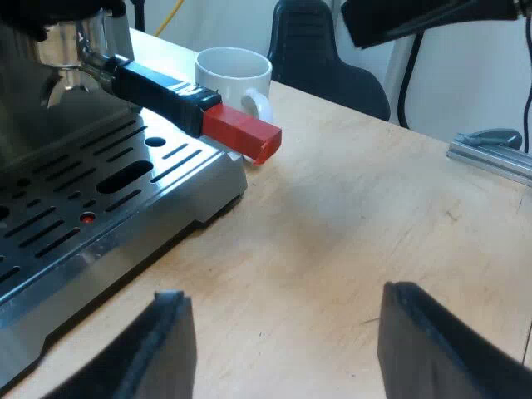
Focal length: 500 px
the white mug at (235, 79) camera range:
49.8 centimeters.
length estimate for the red block at (243, 133):
4.9 centimeters.
nearer of the red block at (243, 133) and the dark chair at (320, 50):
The red block.
